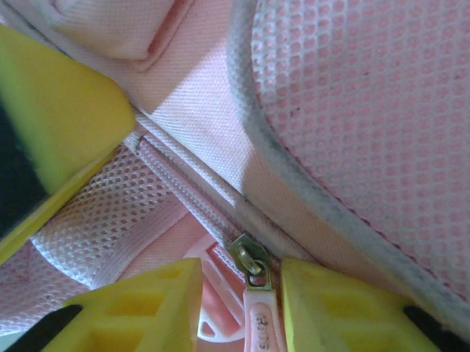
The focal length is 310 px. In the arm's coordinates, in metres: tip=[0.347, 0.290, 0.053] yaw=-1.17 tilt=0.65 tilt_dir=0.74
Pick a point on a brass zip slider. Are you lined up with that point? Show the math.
Brass zip slider: at (250, 258)
Where the gripper would land, going straight down: (243, 273)
Error right in the image: about 0.004 m
Error up in the image: about 0.006 m
Image right, in the arm's axes = (cos(yaw), sin(yaw)) = (cos(-1.17), sin(-1.17)) = (0.390, -0.921)
Image up, in the arm's axes = (-sin(yaw), cos(yaw)) = (0.921, 0.390)
Move = error right * image right + error up * image up = 0.004 * (0.390, -0.921) + 0.006 * (0.921, 0.390) = (0.007, -0.001) m
New position = tip + move = (0.347, 0.290) + (0.007, -0.001) = (0.354, 0.289) m
Distance to move = sqrt(0.007^2 + (-0.001)^2) = 0.007 m
Lined up (within 0.02 m)? 0.007 < 0.02, so yes
